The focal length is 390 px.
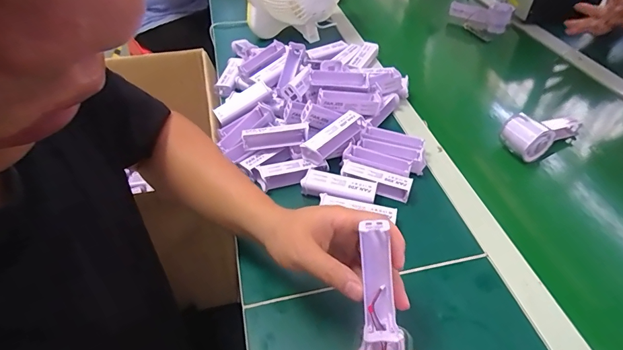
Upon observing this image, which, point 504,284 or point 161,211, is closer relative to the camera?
point 504,284

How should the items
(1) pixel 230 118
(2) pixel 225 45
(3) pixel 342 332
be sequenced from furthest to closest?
(2) pixel 225 45, (1) pixel 230 118, (3) pixel 342 332

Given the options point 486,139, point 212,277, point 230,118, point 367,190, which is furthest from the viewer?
point 486,139

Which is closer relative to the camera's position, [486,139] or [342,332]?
[342,332]

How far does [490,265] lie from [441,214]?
9.1 centimetres

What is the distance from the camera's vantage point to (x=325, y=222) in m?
0.371

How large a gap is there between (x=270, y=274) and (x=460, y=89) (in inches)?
85.15

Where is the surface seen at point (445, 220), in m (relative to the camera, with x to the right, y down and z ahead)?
(0.179, 0.061, 0.523)

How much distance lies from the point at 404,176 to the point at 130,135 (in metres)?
0.356

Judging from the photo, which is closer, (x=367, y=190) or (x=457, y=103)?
(x=367, y=190)

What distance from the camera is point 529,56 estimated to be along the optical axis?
107.9cm

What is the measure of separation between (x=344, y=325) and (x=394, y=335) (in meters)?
0.089

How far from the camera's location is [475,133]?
90.81 inches

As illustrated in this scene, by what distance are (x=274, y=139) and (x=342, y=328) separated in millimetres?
295

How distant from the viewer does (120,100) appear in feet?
1.300

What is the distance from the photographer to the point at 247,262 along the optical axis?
0.482m

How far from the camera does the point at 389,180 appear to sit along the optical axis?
0.544m

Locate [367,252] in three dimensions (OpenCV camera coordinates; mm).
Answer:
(49, 68, 343)

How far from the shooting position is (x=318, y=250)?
361 millimetres

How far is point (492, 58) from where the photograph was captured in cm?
113.6

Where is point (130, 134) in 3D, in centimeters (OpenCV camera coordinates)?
(-19.2, -4.2, 41.5)

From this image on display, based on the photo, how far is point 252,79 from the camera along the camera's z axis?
70.5 centimetres

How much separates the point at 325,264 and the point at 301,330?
109 millimetres
